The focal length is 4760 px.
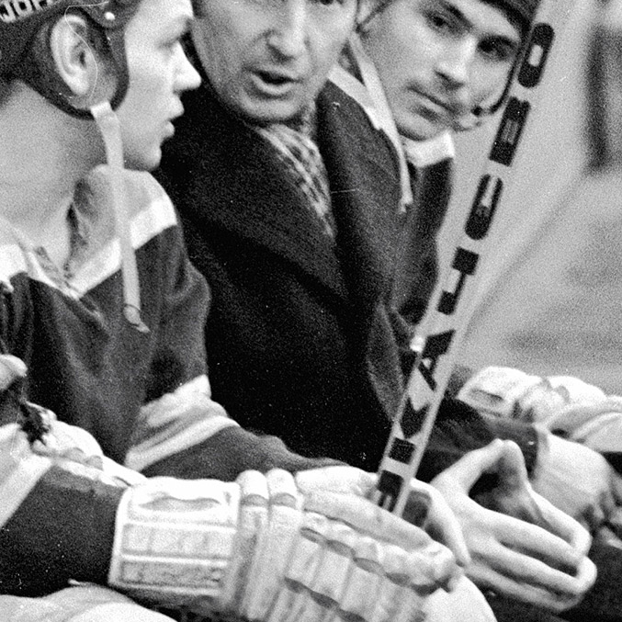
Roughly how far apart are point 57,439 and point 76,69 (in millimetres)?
364

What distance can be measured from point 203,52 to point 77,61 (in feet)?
2.55

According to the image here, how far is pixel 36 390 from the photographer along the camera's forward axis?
4.47 m

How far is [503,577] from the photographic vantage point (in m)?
4.89

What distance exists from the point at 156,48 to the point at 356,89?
1.09m

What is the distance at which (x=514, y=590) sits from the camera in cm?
493

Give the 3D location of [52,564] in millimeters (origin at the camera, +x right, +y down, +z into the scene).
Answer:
(-226, 222, 4164)

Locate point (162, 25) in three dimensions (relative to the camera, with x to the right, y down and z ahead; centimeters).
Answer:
(-14, -27, 453)

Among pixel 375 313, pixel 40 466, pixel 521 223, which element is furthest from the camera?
pixel 521 223

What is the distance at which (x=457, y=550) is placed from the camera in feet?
14.8

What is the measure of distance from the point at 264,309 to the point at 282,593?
1059 mm

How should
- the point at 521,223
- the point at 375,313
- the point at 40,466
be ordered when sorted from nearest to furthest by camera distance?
the point at 40,466 < the point at 375,313 < the point at 521,223

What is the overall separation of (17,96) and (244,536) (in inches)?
20.3

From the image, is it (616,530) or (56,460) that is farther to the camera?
(616,530)

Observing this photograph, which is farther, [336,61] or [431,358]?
[336,61]

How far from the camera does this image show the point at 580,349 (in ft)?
44.6

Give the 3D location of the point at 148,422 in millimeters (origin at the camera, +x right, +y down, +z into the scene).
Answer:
(-167, 114, 4883)

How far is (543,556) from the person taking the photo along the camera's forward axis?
16.1 feet

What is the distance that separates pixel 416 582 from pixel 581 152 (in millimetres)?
14319

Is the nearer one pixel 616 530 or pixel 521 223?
pixel 616 530

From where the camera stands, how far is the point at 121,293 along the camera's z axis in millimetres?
4641

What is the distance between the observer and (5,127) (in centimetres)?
447

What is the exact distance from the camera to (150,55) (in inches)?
178
